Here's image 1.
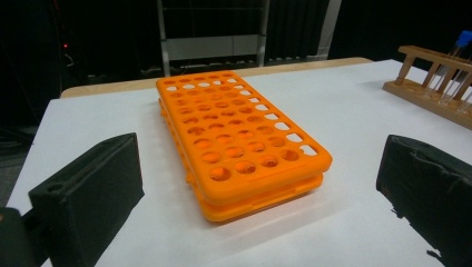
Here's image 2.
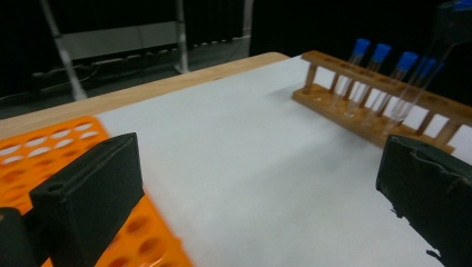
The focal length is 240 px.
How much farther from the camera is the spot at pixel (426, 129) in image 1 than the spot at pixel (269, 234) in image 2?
13.3 cm
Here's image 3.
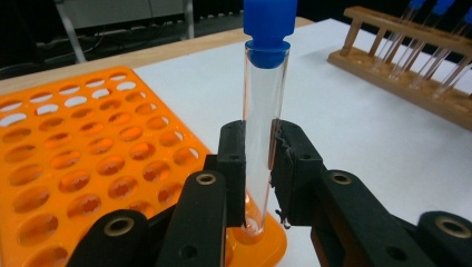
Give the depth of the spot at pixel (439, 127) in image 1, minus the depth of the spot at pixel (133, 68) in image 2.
-155.8 cm
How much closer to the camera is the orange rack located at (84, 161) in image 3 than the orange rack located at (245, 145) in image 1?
7.0 cm
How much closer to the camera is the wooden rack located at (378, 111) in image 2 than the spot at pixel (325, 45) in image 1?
232.7 cm
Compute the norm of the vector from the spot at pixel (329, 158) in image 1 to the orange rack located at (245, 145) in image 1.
7.8 cm
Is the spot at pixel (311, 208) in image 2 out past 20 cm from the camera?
yes
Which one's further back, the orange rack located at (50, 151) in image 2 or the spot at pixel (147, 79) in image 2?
the spot at pixel (147, 79) in image 2
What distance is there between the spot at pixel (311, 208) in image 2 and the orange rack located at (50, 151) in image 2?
27.5 cm
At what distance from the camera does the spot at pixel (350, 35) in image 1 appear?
142.2 cm
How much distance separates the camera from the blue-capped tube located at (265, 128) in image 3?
7.6 cm
